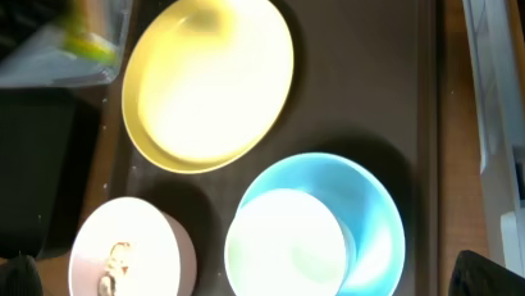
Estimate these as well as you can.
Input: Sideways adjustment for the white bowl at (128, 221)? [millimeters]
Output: 100 mm left or so.
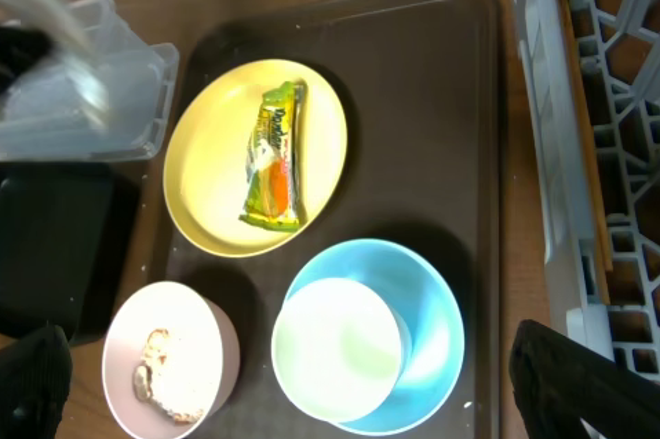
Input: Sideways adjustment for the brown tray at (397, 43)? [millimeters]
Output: 97 mm right or so.
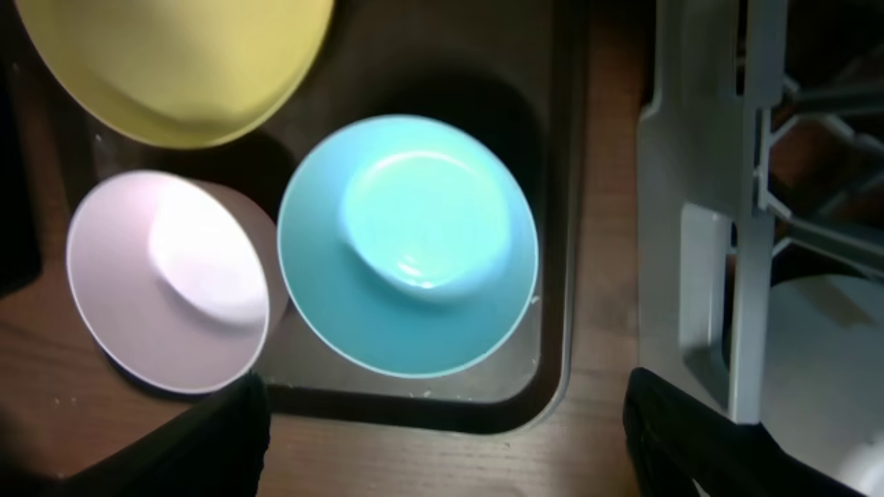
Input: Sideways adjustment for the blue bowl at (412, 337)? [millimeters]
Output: 14 mm left or so.
